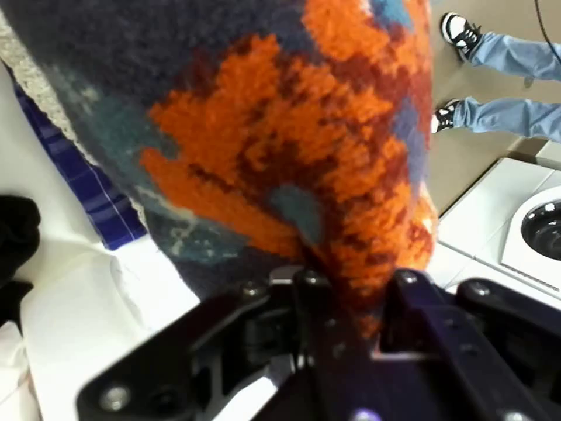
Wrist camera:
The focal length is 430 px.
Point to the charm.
charm not found
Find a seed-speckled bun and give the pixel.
seed-speckled bun not visible
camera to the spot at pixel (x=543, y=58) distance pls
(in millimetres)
1606 mm
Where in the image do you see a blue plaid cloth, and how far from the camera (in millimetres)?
(x=83, y=175), 352 mm
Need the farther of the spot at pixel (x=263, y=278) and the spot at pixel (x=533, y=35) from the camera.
the spot at pixel (x=533, y=35)
